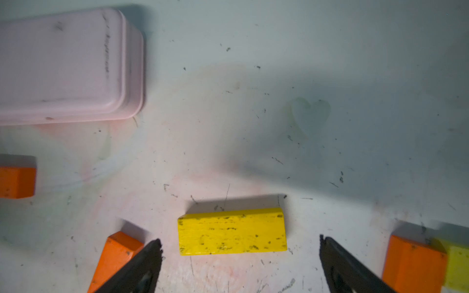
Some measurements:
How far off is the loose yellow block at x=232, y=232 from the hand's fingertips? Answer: approx 45 mm
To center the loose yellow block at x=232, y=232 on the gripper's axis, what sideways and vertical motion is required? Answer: left 4 mm, then down 30 mm
